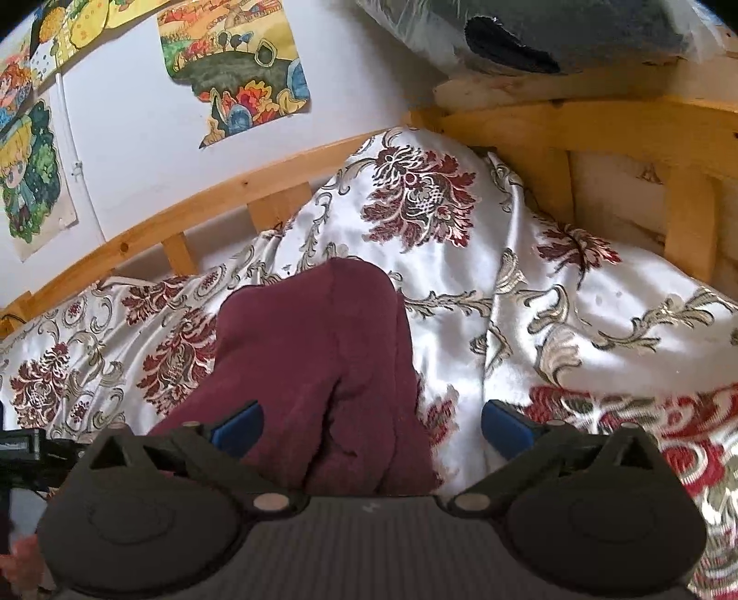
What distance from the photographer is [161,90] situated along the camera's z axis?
0.475 metres

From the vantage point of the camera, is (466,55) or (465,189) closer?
(466,55)

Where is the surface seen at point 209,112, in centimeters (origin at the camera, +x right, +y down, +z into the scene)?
(-31.9, -40.6, 52.6)

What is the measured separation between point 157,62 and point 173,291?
0.491 m

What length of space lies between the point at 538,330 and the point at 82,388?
592 millimetres

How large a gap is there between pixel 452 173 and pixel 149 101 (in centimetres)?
61.8

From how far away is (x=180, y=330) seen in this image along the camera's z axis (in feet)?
1.394

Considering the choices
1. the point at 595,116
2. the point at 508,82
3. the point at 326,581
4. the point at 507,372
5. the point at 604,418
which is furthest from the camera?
the point at 508,82

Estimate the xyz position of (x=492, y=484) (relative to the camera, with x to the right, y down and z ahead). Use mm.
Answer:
(26, 35, 64)

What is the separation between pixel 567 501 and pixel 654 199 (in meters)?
0.299

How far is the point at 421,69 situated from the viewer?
55.5cm

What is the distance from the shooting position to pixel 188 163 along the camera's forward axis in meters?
0.560

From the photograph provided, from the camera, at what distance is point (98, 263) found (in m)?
0.534

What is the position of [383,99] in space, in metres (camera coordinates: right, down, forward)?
(0.022, -0.438, 0.578)

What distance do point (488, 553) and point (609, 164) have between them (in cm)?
34.5

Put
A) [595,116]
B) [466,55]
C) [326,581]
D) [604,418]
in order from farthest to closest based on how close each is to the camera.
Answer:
[466,55]
[595,116]
[604,418]
[326,581]

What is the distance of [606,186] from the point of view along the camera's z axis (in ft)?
0.860

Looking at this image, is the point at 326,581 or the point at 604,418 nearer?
the point at 326,581

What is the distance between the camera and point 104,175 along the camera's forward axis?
1.694 ft

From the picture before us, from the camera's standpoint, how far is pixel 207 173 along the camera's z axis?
0.579 metres

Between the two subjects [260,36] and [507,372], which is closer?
[507,372]

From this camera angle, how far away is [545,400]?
0.138 m

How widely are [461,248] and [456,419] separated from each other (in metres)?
0.200
